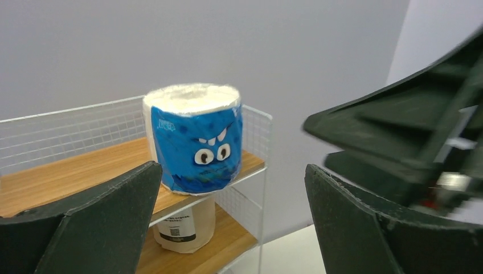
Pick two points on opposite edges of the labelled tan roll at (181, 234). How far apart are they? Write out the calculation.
Physical size ≈ 9.5 cm
Edge pixels: (161, 244), (215, 218)
Size in the image = √((215 − 161)² + (244 − 218)²) = 60 px
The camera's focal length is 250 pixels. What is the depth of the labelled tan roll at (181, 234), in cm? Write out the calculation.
Depth = focal length × physical size ÷ size in the image = 250 × 9.5 ÷ 60 = 39.6 cm
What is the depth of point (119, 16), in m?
0.344
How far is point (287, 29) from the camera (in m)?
0.471
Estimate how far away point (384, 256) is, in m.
0.067
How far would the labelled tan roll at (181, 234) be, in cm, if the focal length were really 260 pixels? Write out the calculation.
Depth = focal length × physical size ÷ size in the image = 260 × 9.5 ÷ 60 = 41.2 cm
